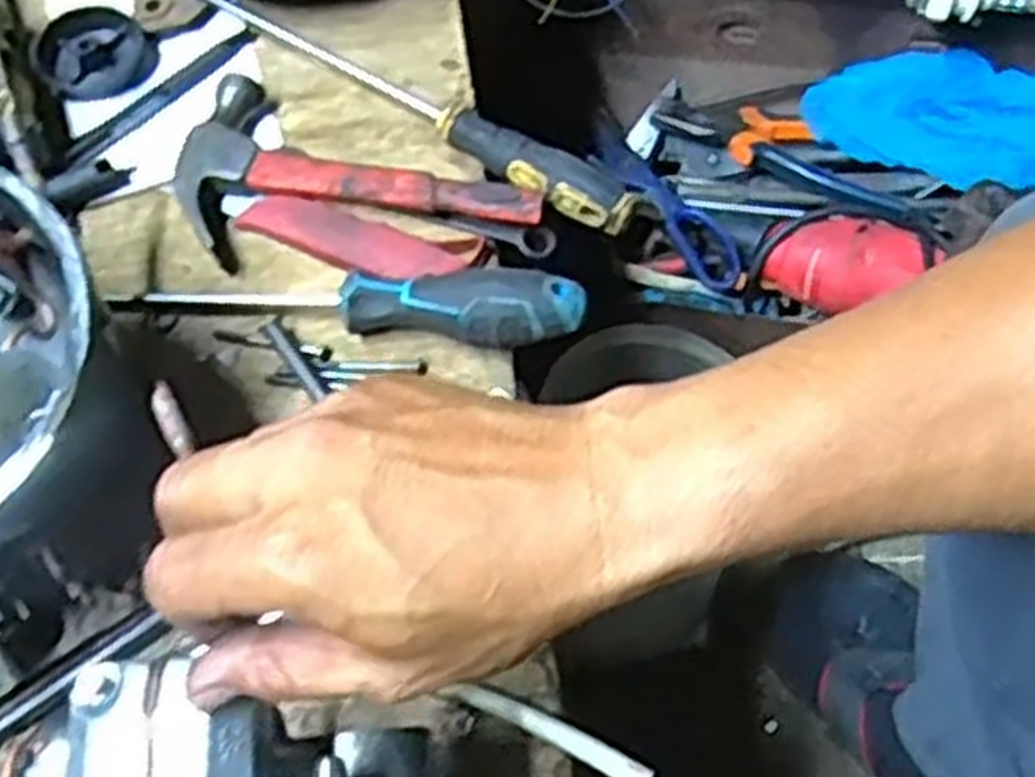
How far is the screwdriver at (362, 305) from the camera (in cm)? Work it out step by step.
Edge pixels: (115, 308), (587, 308)
Real size across the line of sight: about 21.8 cm
Size in pixels = 587 - 115 = 472 px
Focal length: about 1160 px
Distance = focal length * real size / size in pixels = 1160 * 21.8 / 472 = 53.6 cm
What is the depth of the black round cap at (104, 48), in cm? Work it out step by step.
Edge pixels: (34, 54), (158, 54)
Real size across the line of sight: about 6.7 cm
Size in pixels = 158 - 34 = 124 px
Distance = focal length * real size / size in pixels = 1160 * 6.7 / 124 = 62.7 cm
